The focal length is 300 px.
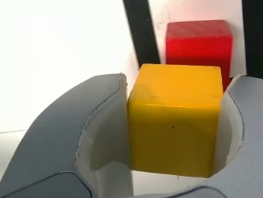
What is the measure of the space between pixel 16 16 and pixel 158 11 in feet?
0.358

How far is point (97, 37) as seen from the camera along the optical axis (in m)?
0.228

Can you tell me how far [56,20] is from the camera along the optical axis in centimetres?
22.6

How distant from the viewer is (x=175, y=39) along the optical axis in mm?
181

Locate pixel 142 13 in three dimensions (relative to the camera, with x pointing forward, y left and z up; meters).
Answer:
(0.215, -0.008, 0.061)

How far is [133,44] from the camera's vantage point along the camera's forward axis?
0.744 feet

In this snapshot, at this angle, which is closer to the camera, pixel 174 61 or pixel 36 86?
pixel 174 61

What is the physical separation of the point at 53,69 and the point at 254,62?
158 millimetres

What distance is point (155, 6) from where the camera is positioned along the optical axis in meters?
0.212

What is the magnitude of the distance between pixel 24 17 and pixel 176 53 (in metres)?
0.123

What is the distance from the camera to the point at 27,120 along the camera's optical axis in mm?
275

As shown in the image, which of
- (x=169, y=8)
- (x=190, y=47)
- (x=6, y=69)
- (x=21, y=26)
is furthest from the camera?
(x=6, y=69)

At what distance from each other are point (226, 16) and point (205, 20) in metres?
0.015

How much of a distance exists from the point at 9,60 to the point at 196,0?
0.513ft

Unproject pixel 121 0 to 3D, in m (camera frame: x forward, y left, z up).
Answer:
(0.213, 0.007, 0.069)

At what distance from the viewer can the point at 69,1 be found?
0.715 ft

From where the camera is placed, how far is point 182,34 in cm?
18.6

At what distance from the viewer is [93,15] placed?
22.0 centimetres

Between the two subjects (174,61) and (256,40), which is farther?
(256,40)

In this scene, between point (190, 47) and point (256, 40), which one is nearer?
point (190, 47)

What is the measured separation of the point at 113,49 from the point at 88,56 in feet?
0.070

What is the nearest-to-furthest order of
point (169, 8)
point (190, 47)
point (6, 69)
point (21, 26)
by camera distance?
point (190, 47) → point (169, 8) → point (21, 26) → point (6, 69)

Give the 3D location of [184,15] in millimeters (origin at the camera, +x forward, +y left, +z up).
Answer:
(212, -37, 59)
